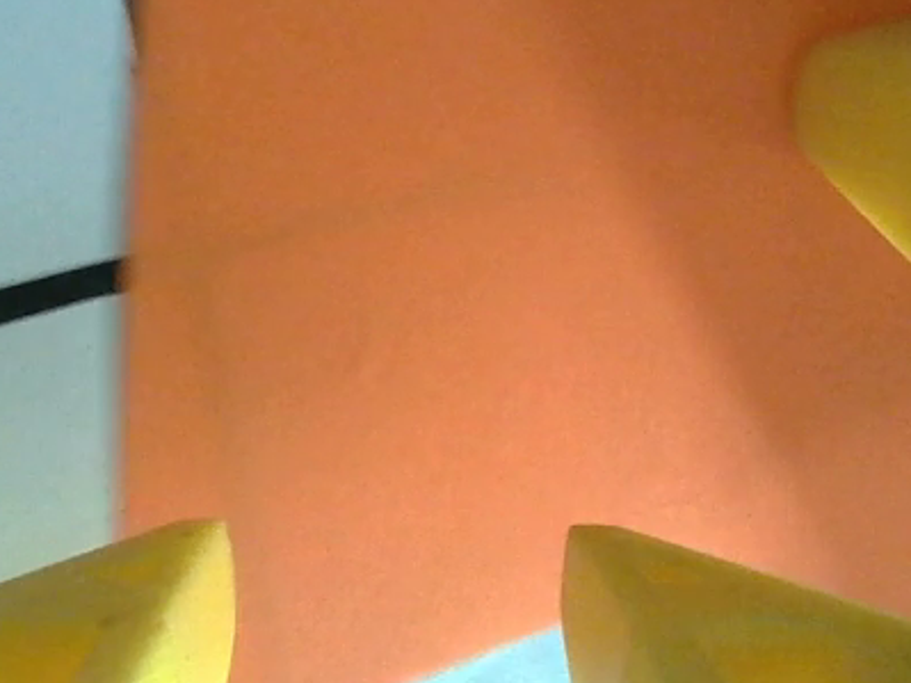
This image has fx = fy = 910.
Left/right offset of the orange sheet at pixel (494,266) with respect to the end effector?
right: 15 mm
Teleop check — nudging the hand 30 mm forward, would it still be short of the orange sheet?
yes
